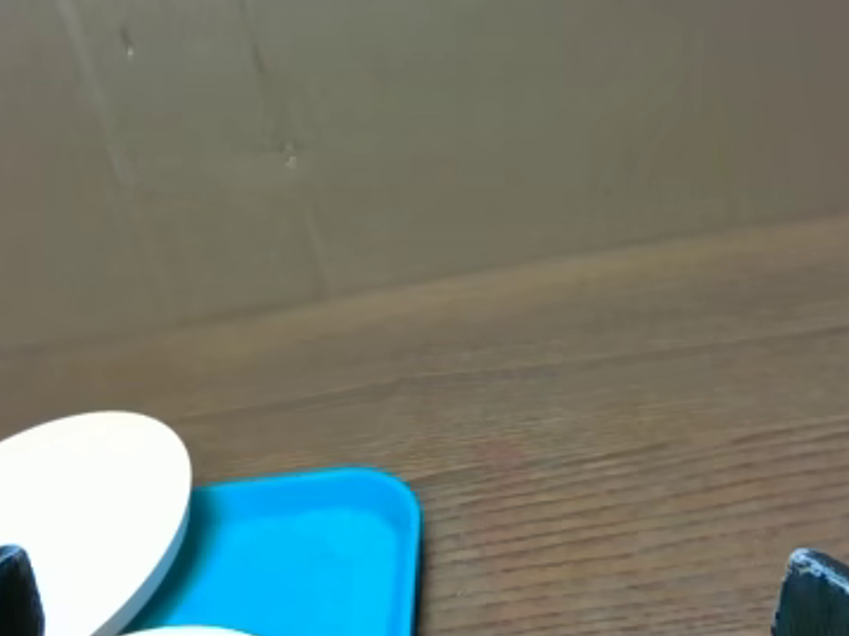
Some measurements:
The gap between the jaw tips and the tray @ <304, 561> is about 287 millimetres.
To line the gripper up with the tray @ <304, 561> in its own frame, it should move 48 millimetres left and 190 millimetres down.
